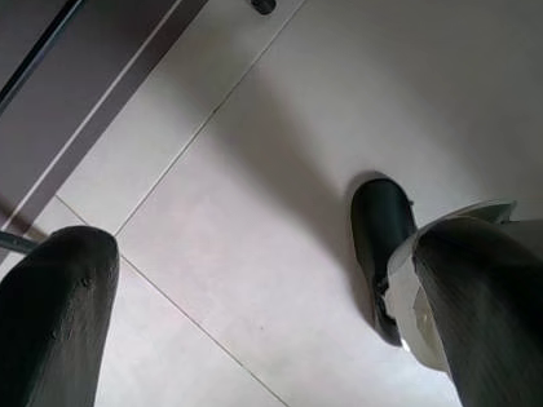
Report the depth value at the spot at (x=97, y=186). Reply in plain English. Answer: The depth of the spot at (x=97, y=186) is 634 mm.
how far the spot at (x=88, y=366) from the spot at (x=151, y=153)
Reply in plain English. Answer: The 3D distance between the spot at (x=88, y=366) and the spot at (x=151, y=153) comes to 564 mm.
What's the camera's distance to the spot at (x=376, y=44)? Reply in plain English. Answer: The range from the camera to the spot at (x=376, y=44) is 594 mm.
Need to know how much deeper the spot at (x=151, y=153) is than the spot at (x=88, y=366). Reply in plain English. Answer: The distance from the camera to the spot at (x=151, y=153) minus the distance to the spot at (x=88, y=366) comes out to 546 mm.
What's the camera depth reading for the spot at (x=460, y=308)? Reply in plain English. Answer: From the viewpoint of this photo, the spot at (x=460, y=308) is 87 mm away.
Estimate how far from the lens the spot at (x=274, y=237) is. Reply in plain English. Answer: By my estimate, the spot at (x=274, y=237) is 620 mm from the camera.
